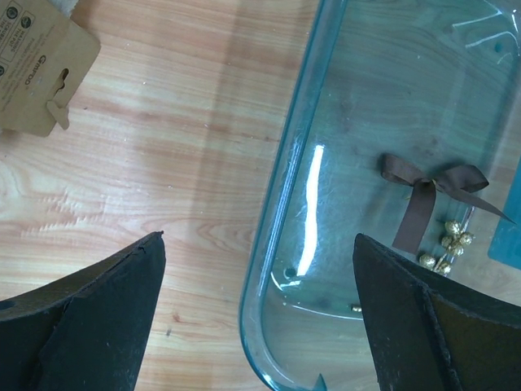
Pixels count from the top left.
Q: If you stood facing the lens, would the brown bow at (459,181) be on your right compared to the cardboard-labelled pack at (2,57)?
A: No
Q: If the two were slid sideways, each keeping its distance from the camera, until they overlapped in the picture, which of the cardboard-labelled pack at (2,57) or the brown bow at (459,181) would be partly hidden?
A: The brown bow
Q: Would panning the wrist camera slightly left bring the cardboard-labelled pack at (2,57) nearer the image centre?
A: Yes
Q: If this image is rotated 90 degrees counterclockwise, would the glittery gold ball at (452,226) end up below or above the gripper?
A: Above
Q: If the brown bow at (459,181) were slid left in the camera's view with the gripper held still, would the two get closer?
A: Yes
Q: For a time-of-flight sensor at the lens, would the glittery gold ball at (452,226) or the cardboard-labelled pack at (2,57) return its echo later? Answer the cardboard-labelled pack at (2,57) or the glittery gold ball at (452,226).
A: The glittery gold ball
